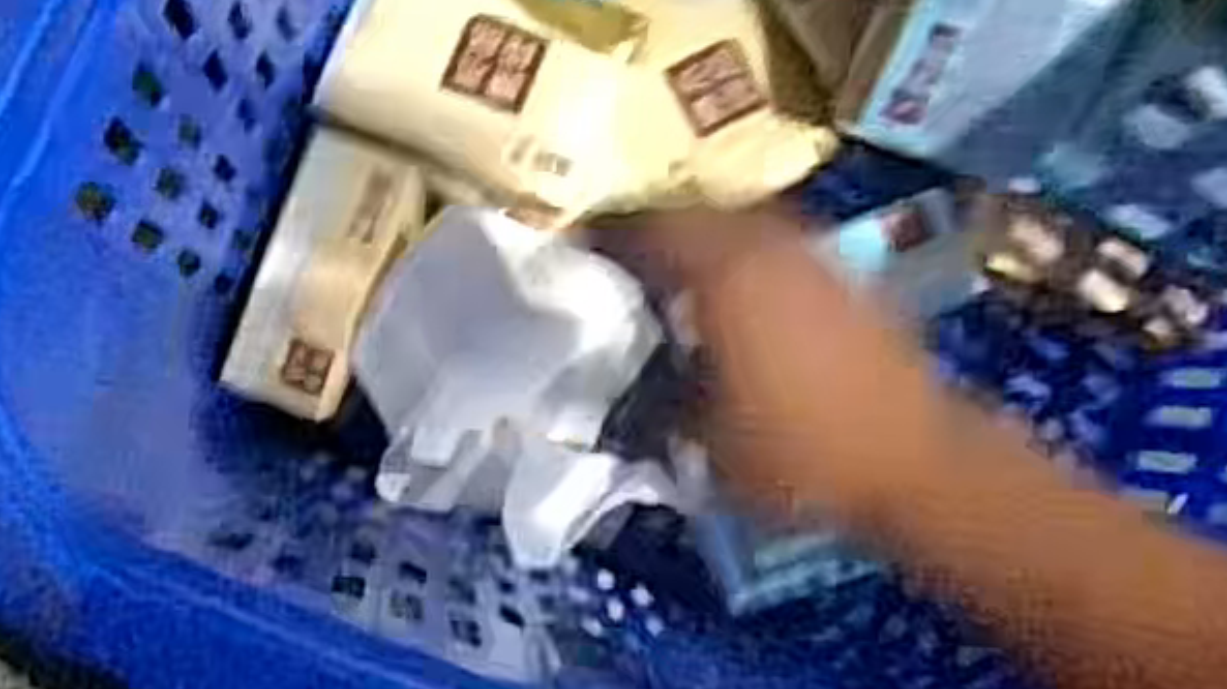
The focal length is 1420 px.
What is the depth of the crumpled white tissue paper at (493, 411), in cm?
61.7
